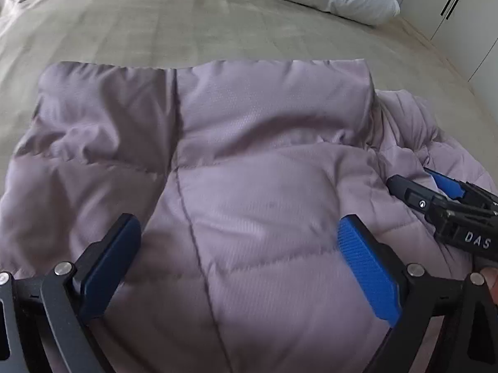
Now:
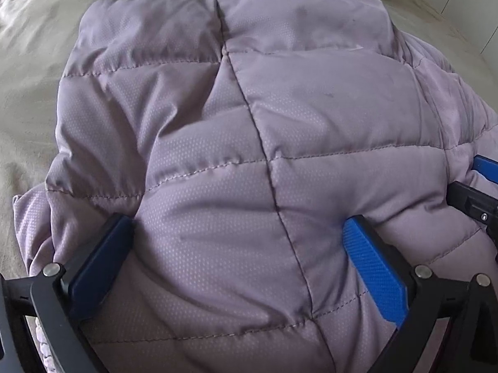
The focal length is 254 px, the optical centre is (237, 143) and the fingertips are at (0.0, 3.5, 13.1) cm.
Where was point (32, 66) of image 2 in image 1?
[3, 111]
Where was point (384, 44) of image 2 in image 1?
[351, 133]
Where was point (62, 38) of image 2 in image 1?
[32, 80]
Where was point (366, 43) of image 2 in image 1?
[329, 134]
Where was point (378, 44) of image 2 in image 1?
[343, 134]
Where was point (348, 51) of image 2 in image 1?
[305, 147]
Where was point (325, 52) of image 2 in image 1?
[278, 154]
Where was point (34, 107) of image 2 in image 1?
[2, 162]
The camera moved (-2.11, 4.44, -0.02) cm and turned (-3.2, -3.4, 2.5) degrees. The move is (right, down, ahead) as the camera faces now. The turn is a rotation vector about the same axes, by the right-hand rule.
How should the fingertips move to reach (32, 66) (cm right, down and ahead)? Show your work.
In image 1: (3, 111)
Lens distortion: too large to triangulate
Estimated depth ≈ 17.8 cm
Right of the camera ≈ -20.0 cm
Down from the camera ≈ -7.5 cm
Offset = (right, down, depth) − fingertips = (-20.0, -7.5, 17.8) − (0.0, 3.5, 13.1) = (-20.0, -11.0, 4.7) cm
If I closed now, would that point be between the fingertips? no
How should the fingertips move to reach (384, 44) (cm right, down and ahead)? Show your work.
In image 1: (351, 133)
Lens distortion: too large to triangulate
Estimated depth ≈ 16.2 cm
Right of the camera ≈ 11.4 cm
Down from the camera ≈ -7.7 cm
Offset = (right, down, depth) − fingertips = (11.4, -7.7, 16.2) − (0.0, 3.5, 13.1) = (11.4, -11.2, 3.1) cm
If I closed now, would that point be between the fingertips? no
